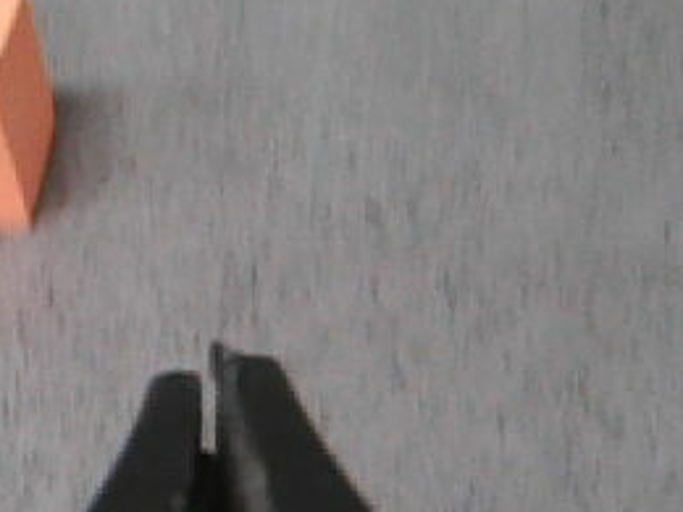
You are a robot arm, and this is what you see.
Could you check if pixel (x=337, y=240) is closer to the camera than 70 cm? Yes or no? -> Yes.
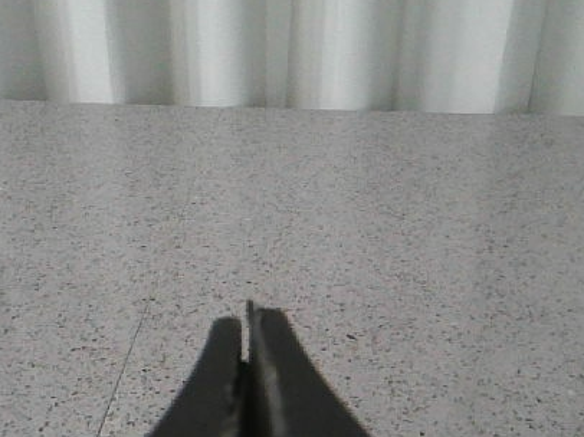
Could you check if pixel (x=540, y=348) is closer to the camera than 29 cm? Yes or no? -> No.
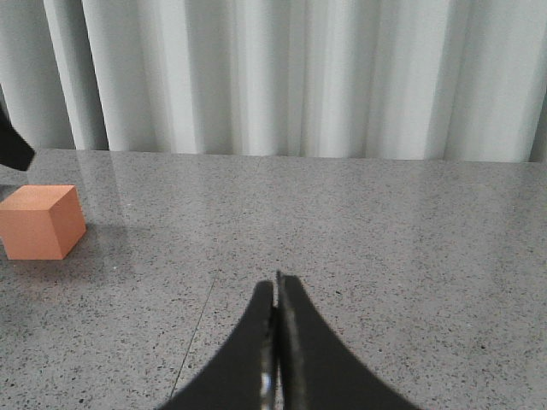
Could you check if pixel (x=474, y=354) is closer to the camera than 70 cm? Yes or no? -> Yes.
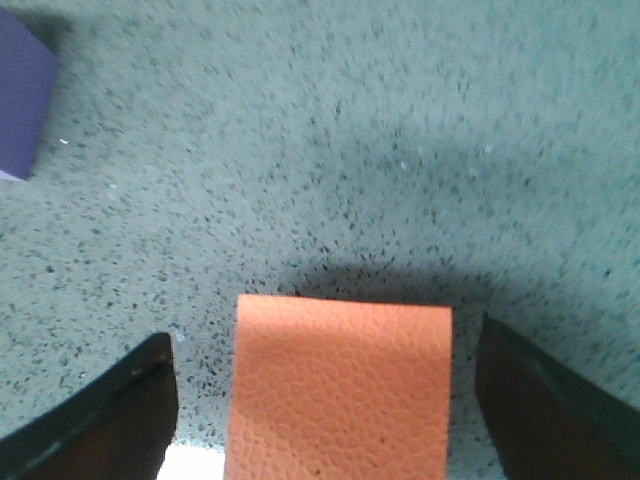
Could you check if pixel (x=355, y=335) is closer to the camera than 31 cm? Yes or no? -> Yes.
